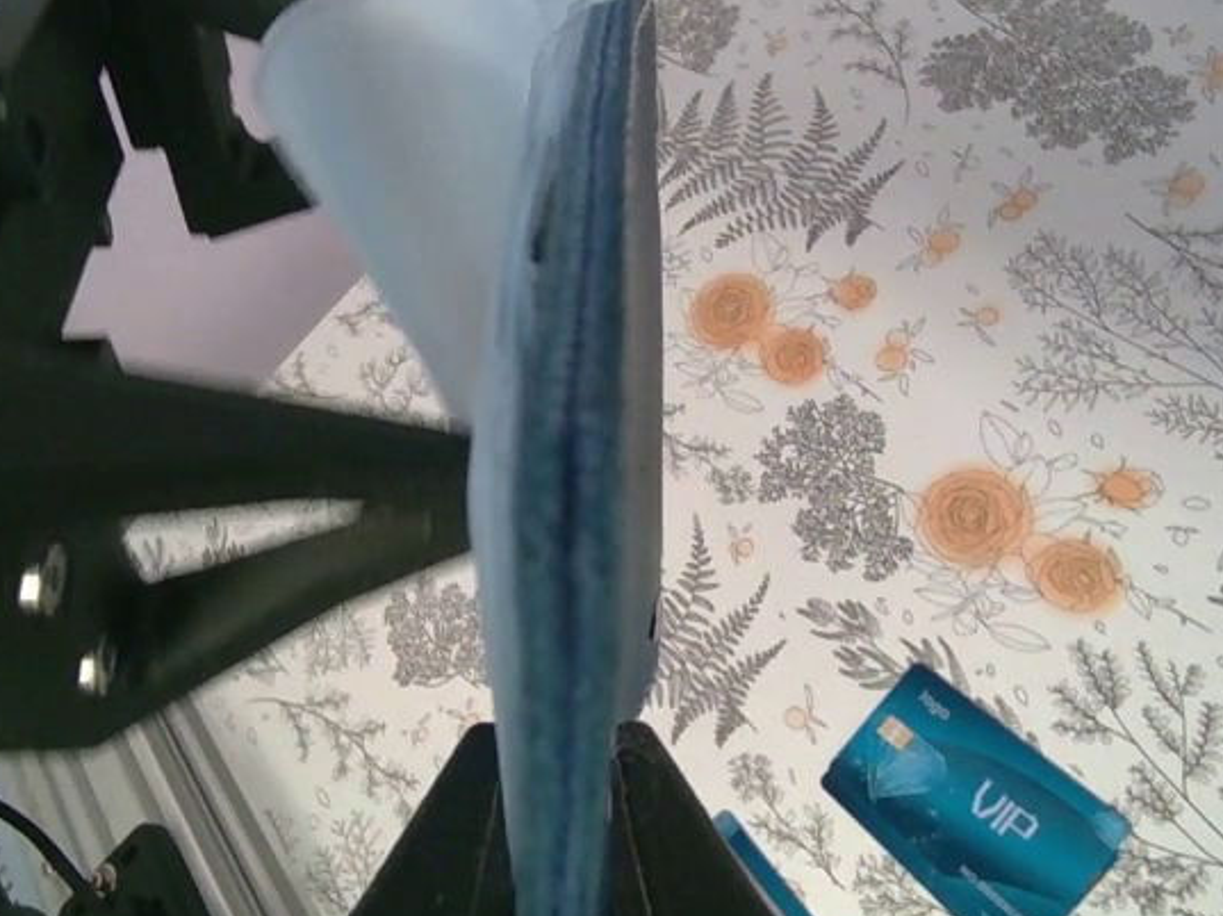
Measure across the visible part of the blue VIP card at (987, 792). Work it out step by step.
Physical span ≈ 6.0 cm
Endpoints: (917, 875), (1028, 746)
Apparent span = √((1028 - 917)² + (875 - 746)²) = 170 px
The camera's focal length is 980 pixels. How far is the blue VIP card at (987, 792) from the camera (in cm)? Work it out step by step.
Distance = focal length × physical span / apparent span = 980 × 6.0 / 170 = 34.6 cm
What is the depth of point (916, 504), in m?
0.39
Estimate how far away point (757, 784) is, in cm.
37.6
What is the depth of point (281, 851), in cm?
45.6
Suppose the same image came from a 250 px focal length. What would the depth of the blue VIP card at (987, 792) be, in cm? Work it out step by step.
Distance = focal length × physical span / apparent span = 250 × 6.0 / 170 = 8.8 cm
